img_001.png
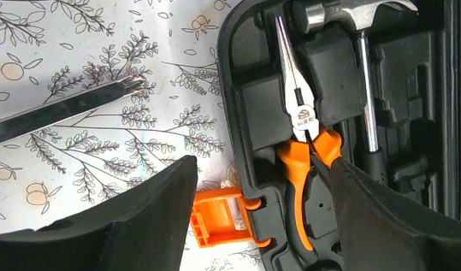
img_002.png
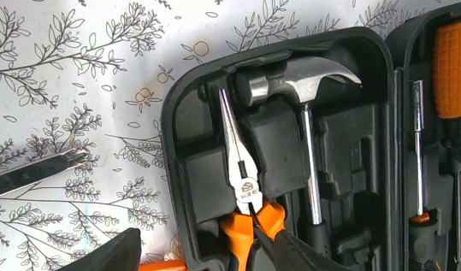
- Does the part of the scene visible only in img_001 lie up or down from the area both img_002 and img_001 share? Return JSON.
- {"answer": "down"}
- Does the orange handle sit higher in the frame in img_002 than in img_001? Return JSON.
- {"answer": "no"}
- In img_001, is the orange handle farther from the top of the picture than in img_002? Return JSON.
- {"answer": "no"}
